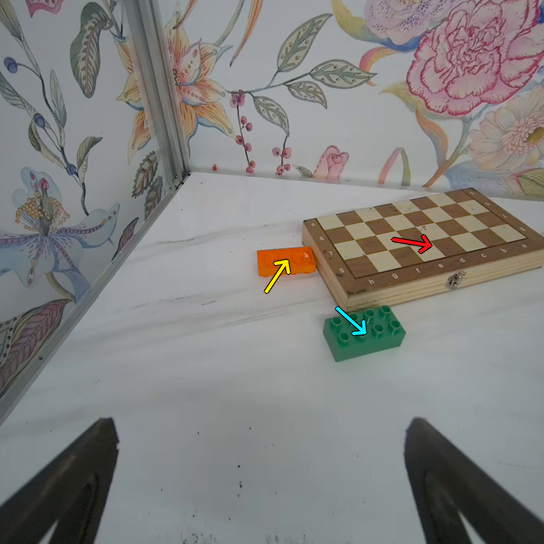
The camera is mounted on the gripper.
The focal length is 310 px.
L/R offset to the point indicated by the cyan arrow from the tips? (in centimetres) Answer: right by 9.2 centimeters
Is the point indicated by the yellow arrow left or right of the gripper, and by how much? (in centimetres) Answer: right by 3.2 centimeters
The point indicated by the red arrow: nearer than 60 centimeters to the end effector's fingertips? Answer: yes
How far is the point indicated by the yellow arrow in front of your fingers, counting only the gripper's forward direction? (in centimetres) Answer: 24.9 centimeters
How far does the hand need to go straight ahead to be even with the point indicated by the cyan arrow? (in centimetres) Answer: 15.1 centimeters
